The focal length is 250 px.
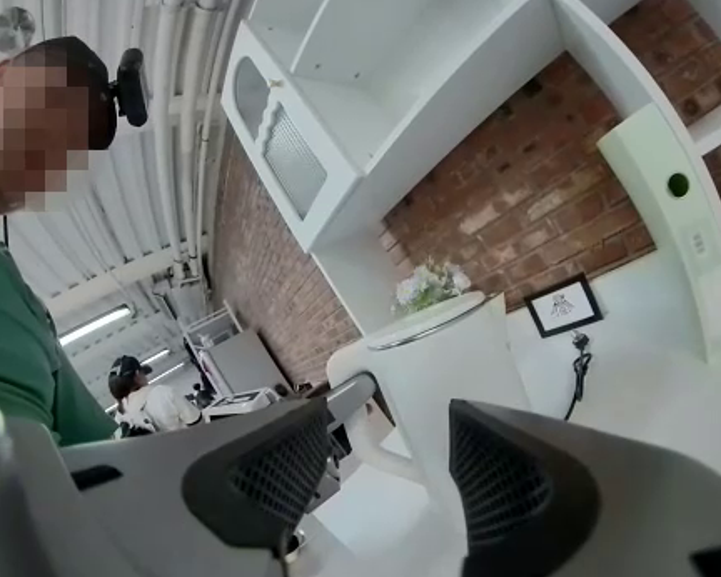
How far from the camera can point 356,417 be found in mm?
263

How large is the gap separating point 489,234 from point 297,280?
1.18 metres

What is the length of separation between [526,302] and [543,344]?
0.11 m

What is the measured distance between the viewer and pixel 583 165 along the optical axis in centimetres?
39.5

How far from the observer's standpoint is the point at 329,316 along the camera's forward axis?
56.58 inches

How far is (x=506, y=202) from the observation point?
21.92 inches

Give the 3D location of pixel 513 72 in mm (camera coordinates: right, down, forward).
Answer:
(258, -381, 308)

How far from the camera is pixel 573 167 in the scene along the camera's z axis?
0.41 meters

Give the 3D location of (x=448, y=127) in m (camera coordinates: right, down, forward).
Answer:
(0.165, -0.314, 0.420)

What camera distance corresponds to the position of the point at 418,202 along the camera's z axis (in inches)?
29.13

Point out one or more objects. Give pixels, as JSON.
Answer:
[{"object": "shelves", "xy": [518, 14]}]

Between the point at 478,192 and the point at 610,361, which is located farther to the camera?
the point at 478,192

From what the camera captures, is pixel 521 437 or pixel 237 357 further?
pixel 237 357

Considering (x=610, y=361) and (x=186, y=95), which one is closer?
(x=610, y=361)

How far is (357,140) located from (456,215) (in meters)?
0.35

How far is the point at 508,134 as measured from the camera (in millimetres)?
482

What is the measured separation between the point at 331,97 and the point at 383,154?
0.26 metres

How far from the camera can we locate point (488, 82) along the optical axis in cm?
31.6
